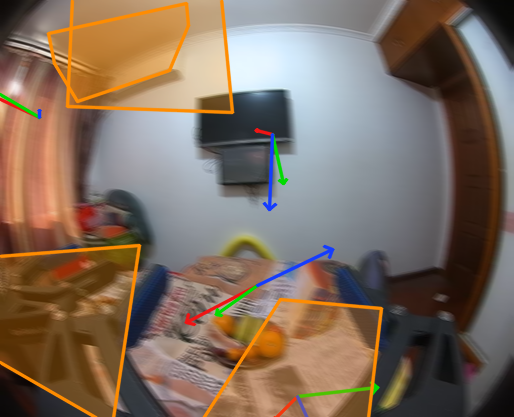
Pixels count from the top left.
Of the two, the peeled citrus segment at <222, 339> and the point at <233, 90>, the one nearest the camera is the peeled citrus segment at <222, 339>.
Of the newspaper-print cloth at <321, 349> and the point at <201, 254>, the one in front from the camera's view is the newspaper-print cloth at <321, 349>.
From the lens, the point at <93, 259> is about 130 centimeters away.
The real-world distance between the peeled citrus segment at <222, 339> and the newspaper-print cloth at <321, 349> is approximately 24 centimeters.
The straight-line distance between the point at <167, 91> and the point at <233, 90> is 65 centimeters.
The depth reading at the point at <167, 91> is 149 centimeters.
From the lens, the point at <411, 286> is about 134 centimeters away.
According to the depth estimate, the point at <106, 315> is 6 centimeters from the camera.
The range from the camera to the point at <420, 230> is 139 centimeters.
